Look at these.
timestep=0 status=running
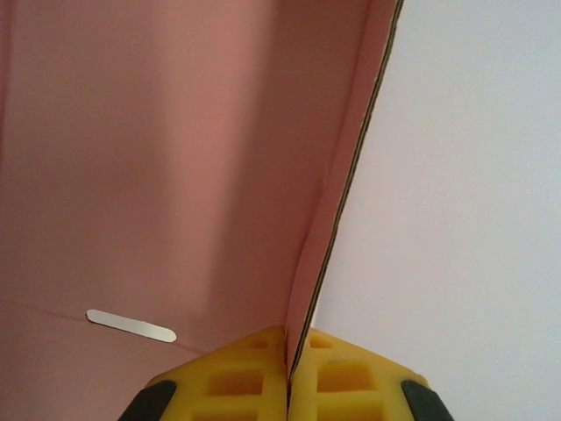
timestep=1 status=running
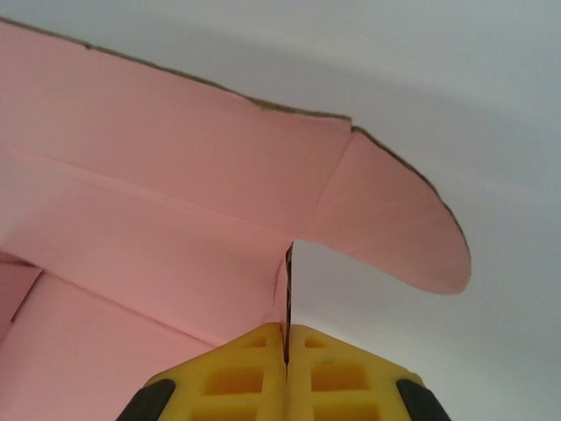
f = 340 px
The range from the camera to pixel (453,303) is 194mm.
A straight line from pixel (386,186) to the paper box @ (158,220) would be 149mm long.
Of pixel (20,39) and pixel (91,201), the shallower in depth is pixel (91,201).
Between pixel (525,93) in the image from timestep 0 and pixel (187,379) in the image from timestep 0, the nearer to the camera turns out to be pixel (187,379) in the image from timestep 0.
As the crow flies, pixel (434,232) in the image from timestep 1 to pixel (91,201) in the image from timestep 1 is 223mm.
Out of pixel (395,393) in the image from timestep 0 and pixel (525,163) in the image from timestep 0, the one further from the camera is pixel (525,163) in the image from timestep 0.
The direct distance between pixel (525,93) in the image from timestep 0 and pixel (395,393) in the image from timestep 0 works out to 486mm.
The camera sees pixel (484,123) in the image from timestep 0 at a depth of 432mm.
